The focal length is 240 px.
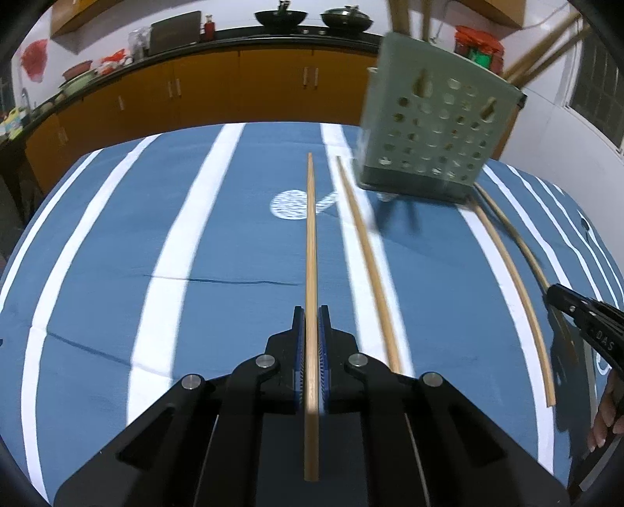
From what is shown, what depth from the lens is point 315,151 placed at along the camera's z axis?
252 millimetres

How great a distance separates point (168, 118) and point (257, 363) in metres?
1.56

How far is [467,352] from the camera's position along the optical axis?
0.397 ft

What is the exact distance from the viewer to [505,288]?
15.5cm

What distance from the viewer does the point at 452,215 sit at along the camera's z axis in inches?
8.11

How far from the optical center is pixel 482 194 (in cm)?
24.3

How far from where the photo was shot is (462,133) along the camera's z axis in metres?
0.16

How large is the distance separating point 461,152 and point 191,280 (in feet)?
0.80

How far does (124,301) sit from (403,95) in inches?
9.66

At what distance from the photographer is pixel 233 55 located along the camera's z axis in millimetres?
878

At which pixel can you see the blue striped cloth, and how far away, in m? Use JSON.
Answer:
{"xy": [117, 273], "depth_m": 0.135}

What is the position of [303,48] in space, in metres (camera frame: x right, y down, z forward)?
(-0.041, -1.038, 0.893)

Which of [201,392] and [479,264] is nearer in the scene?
[201,392]

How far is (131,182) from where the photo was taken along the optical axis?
201 mm

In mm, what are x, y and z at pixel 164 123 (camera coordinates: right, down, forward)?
(-890, -790, 1105)

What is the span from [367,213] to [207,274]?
132mm

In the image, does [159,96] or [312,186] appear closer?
[312,186]
